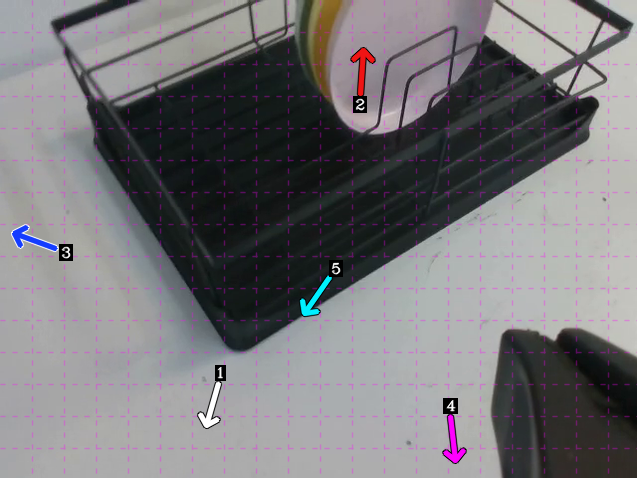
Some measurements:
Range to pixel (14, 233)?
approx. 57.6 cm
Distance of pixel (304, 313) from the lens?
approx. 50.1 cm
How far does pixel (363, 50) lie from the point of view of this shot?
approx. 50.9 cm
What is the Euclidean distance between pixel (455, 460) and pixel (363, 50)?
approx. 33.1 cm
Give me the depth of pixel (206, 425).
approx. 46.0 cm
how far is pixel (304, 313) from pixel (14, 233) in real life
approx. 29.3 cm
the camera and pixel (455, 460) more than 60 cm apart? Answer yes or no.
no
